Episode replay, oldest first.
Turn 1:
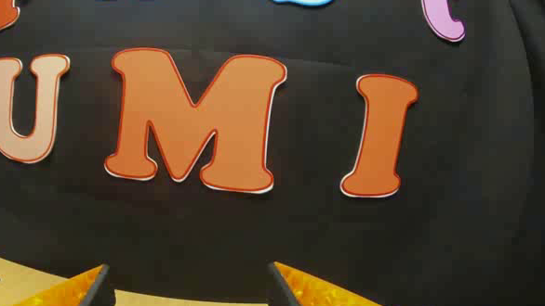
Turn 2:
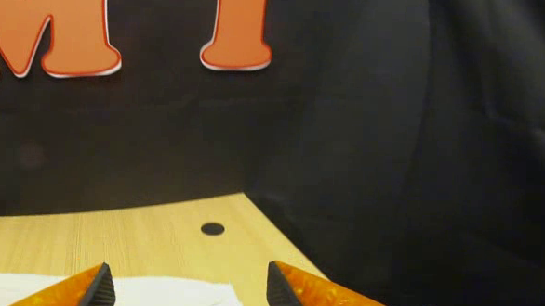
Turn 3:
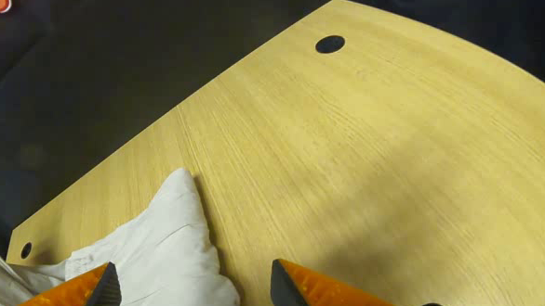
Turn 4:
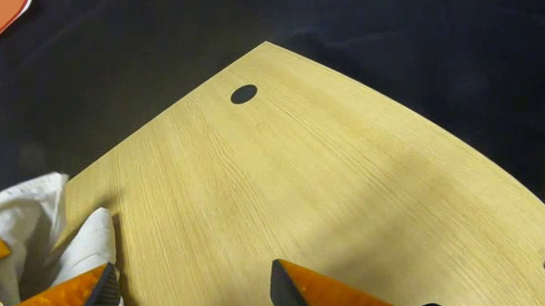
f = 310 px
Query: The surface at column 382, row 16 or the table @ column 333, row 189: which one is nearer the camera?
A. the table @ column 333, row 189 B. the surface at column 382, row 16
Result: A
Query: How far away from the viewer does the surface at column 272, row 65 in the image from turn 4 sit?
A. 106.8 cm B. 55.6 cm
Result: B
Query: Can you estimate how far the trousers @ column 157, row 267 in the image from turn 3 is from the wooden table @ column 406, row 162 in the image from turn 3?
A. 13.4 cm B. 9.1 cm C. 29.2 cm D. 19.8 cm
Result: C
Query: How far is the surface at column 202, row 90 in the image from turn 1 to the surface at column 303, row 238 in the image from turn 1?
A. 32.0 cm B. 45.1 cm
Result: B
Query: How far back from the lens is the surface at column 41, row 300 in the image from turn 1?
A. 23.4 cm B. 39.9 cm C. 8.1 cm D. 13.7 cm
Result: C
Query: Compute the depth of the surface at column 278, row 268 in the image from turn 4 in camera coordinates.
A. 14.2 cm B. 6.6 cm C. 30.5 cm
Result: A
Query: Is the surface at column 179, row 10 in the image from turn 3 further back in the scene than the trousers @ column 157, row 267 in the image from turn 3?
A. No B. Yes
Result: B
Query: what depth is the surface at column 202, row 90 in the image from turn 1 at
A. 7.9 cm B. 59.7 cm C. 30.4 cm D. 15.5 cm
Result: B
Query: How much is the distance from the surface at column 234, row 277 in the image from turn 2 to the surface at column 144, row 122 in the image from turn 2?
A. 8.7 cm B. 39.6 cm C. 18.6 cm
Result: B
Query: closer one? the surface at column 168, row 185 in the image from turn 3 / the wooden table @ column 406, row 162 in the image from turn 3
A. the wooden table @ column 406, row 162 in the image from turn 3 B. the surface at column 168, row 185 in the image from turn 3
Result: A
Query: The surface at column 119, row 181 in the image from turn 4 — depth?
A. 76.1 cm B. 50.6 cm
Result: B
